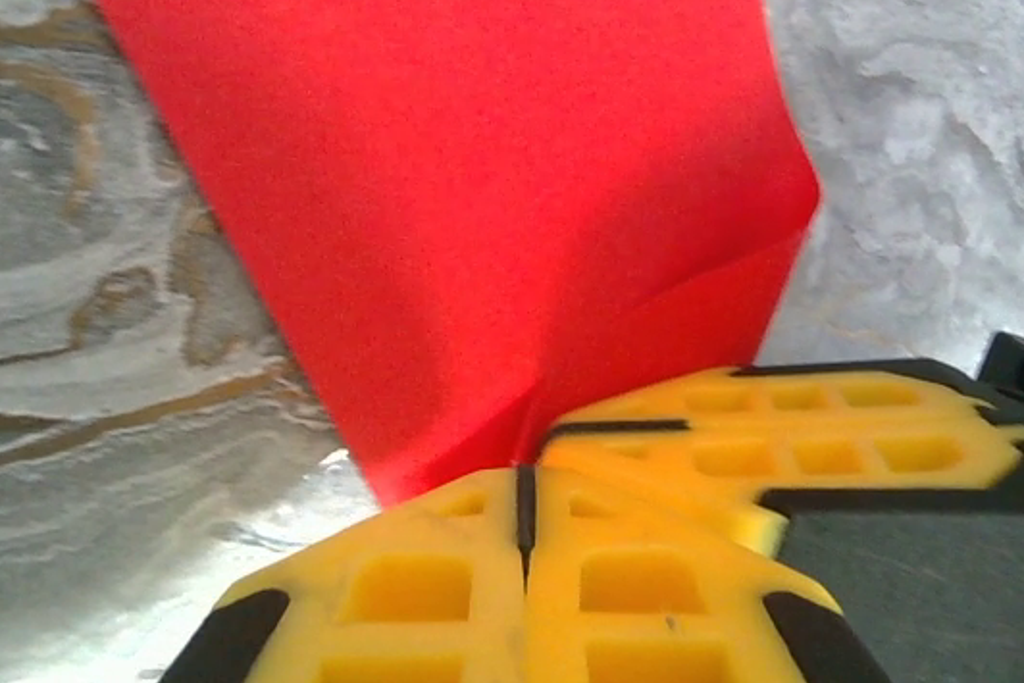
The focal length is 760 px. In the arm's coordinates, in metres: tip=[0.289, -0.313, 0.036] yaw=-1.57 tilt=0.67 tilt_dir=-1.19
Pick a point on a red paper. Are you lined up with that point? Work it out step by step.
Red paper: pixel (434, 12)
Where the gripper would land if lowered straight down: (441, 449)
Offset right in the picture ~ 0.000 m
Offset up in the picture ~ 0.060 m
Picture right, in the arm's axes = (cos(yaw), sin(yaw)) = (cos(-1.57), sin(-1.57)) = (0.001, -1.000)
Picture up, in the arm's axes = (-sin(yaw), cos(yaw)) = (1.000, 0.001)
Move = offset right * picture right + offset up * picture up = 0.000 * (0.001, -1.000) + 0.060 * (1.000, 0.001) = (0.060, 0.000) m
New position = tip + move = (0.289, -0.313) + (0.060, 0.000) = (0.349, -0.313) m
Distance to move = sqrt(0.060**2 + 0.000**2) = 0.060 m
Lined up (within 0.02 m)? 0.060 >= 0.02, so no
